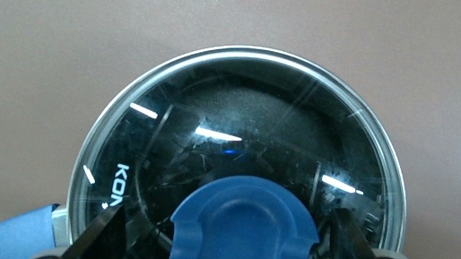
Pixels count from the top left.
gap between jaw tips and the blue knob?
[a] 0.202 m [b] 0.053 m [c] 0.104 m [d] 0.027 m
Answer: d
